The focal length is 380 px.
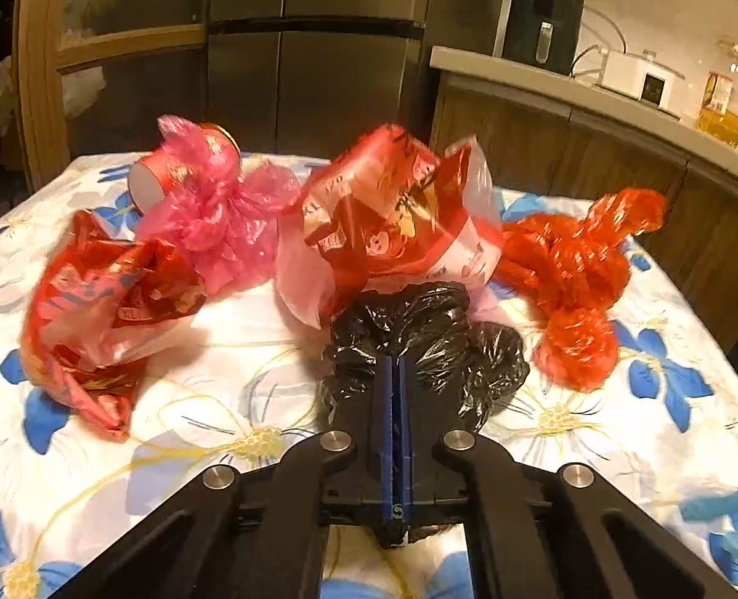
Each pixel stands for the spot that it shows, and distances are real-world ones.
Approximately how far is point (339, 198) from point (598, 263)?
0.144 metres

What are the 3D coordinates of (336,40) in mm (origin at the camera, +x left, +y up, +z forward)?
(83, 580, 712)

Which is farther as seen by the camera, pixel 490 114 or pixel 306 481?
pixel 490 114

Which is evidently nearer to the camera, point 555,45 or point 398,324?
point 398,324

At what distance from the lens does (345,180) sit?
0.150 m

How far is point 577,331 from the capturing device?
0.175 meters

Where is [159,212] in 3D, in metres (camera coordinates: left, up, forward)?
(0.112, 0.044, 0.177)

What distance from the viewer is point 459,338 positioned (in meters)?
0.143

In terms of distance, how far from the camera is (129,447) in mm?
129

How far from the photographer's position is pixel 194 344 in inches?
7.17

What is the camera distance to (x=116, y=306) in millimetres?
128

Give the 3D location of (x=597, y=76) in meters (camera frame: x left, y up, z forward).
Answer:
(-0.713, 0.699, 0.887)

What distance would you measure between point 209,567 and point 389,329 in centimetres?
10.4

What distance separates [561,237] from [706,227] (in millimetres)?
758

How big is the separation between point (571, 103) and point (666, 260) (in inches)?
16.91

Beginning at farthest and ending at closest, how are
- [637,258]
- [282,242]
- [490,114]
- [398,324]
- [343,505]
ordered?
[490,114]
[637,258]
[282,242]
[398,324]
[343,505]

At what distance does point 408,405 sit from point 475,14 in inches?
45.75

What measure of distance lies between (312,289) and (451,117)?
2.642 feet

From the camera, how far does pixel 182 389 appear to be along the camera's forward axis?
159 mm

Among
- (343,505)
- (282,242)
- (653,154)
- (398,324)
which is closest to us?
(343,505)

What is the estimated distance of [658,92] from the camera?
662 mm

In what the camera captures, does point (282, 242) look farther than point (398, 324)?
Yes

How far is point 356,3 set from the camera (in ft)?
2.098
